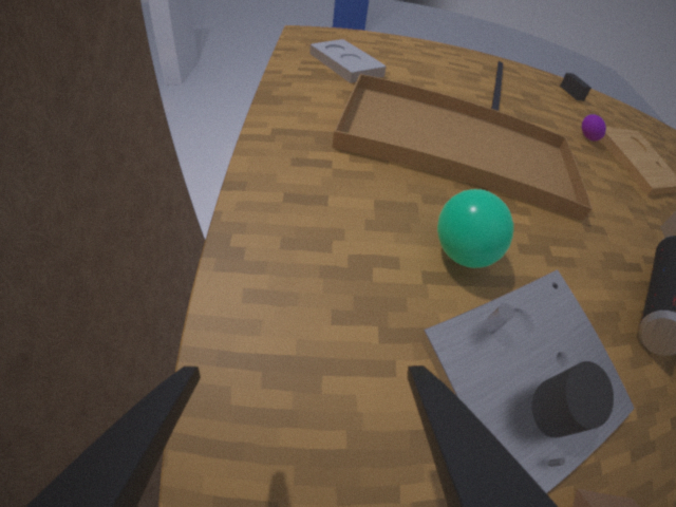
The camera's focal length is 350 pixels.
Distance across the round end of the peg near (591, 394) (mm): 42mm
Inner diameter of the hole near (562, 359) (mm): 12mm
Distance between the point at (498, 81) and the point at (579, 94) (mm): 192mm
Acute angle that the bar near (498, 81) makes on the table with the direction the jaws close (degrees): 64°
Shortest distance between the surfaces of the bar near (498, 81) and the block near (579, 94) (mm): 123mm
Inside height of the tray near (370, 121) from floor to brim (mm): 18mm
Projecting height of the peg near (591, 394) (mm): 36mm
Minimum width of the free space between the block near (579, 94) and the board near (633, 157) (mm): 95mm
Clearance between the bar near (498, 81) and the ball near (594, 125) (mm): 133mm
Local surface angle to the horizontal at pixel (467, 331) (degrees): 0°
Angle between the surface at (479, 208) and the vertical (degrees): 68°
